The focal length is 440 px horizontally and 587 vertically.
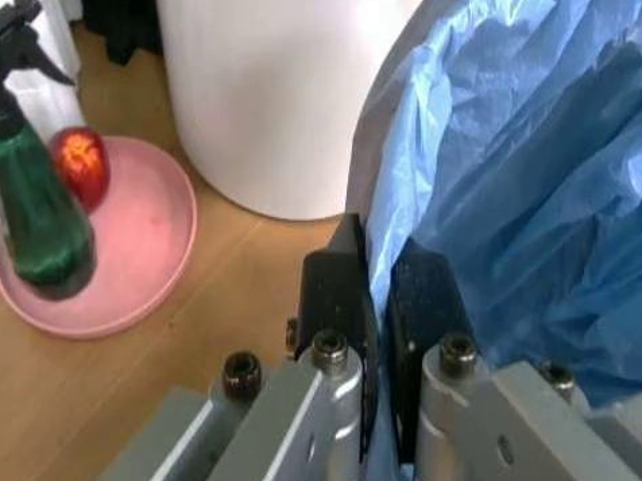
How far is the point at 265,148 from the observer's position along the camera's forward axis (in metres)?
0.510

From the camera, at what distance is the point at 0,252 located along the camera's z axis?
484mm

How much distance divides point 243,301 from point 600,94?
16.61 inches

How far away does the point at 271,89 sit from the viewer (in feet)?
1.499

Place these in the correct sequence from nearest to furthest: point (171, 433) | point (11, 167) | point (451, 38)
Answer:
point (171, 433) < point (451, 38) < point (11, 167)

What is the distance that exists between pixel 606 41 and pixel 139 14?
0.686m

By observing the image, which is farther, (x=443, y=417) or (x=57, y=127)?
(x=57, y=127)

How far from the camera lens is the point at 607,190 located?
18.7 centimetres

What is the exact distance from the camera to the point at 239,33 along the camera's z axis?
42.5 cm

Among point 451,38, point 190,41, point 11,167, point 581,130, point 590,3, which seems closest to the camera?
point 451,38

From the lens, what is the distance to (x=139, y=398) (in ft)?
1.512

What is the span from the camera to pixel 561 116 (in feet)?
0.577

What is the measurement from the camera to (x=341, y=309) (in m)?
0.098

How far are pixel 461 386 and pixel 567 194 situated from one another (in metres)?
0.144

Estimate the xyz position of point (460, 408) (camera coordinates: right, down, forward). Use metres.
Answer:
(0.026, 0.023, 0.081)

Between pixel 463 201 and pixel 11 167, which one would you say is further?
pixel 11 167

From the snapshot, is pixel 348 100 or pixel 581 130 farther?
pixel 348 100

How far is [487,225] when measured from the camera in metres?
0.202

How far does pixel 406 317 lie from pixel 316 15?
351mm

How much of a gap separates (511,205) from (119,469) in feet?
0.587

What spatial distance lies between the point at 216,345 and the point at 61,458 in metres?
0.165

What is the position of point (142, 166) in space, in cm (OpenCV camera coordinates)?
(-22.8, -7.1, 56.9)

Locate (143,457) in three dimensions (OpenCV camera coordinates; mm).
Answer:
(-29, 26, 72)
